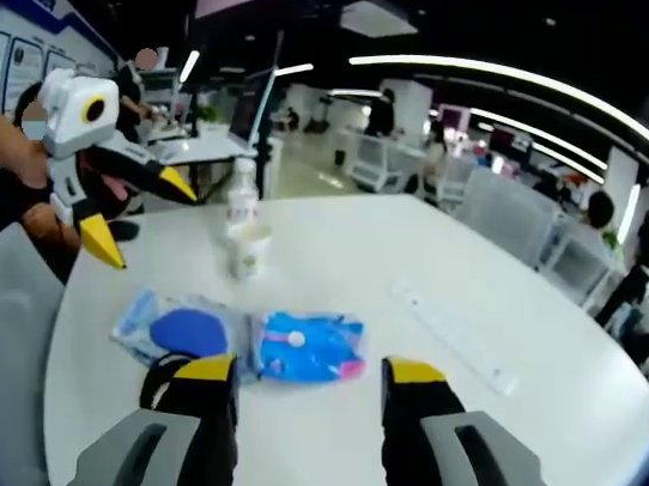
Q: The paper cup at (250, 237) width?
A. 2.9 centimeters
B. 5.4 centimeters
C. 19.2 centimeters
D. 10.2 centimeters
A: B. 5.4 centimeters
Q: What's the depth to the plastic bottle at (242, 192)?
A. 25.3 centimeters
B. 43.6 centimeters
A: B. 43.6 centimeters
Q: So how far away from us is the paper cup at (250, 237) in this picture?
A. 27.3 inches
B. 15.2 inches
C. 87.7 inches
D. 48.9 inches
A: B. 15.2 inches
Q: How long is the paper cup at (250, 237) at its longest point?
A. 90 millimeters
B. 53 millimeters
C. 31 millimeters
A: A. 90 millimeters
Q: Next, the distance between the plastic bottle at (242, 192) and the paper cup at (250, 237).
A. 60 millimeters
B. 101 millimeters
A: B. 101 millimeters
